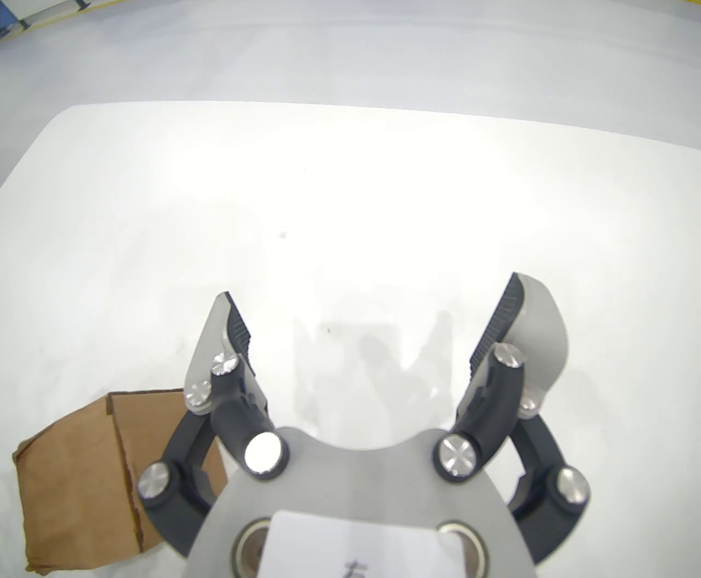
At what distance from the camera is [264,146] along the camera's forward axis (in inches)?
11.89

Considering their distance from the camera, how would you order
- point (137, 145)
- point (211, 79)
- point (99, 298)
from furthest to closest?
point (211, 79) → point (137, 145) → point (99, 298)

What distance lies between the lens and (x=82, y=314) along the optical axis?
24.8 cm

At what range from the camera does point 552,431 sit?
0.588 feet

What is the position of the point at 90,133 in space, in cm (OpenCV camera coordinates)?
(-41.8, -22.8, 35.7)

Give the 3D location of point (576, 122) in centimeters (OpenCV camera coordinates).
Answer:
(95.9, -71.0, 112.1)

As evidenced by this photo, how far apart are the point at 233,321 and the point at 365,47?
194.6cm

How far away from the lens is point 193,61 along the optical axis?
5.358 ft

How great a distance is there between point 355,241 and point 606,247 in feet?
0.712

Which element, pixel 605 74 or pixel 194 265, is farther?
pixel 605 74

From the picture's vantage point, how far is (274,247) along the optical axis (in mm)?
252

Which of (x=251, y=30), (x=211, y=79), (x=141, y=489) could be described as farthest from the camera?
(x=251, y=30)

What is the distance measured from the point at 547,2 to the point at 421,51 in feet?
3.208

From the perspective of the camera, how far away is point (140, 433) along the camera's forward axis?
137 mm

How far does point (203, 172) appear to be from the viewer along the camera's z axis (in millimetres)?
298

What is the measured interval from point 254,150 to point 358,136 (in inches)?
4.91

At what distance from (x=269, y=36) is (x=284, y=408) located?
90.65 inches

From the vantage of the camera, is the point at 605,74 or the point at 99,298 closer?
the point at 99,298

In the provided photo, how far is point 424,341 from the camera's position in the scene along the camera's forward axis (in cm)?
20.9

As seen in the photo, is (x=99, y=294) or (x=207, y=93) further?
(x=207, y=93)

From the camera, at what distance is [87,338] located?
0.238m

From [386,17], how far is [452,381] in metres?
2.227

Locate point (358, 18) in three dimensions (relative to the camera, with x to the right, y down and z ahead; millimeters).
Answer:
(-17, -1701, 1592)
